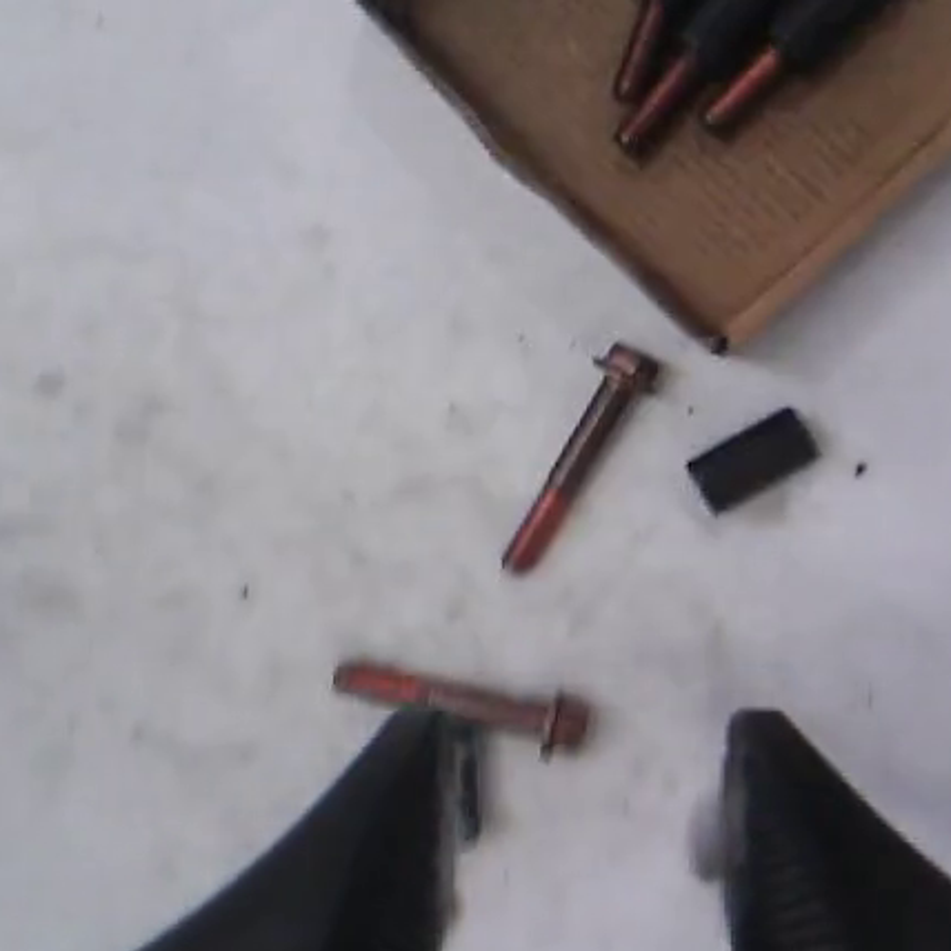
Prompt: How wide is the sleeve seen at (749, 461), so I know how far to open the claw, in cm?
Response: 1.7cm

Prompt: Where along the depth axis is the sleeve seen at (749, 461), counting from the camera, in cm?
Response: 29.4cm

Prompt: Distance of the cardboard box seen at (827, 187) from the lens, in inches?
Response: 12.0in

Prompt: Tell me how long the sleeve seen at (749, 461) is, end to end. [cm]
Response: 3.3cm

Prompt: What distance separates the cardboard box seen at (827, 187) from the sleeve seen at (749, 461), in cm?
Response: 8.1cm

